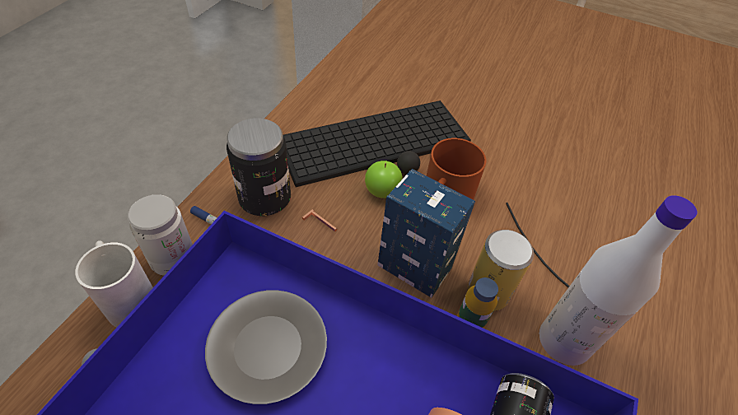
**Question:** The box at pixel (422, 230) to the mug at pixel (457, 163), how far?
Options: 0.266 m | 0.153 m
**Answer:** 0.266 m

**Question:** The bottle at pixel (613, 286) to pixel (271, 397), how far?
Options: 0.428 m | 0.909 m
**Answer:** 0.428 m

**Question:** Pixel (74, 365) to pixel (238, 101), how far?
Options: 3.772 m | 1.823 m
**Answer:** 1.823 m

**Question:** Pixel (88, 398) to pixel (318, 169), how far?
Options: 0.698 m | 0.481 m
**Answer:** 0.481 m

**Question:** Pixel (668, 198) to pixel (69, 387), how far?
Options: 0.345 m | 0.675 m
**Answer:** 0.675 m

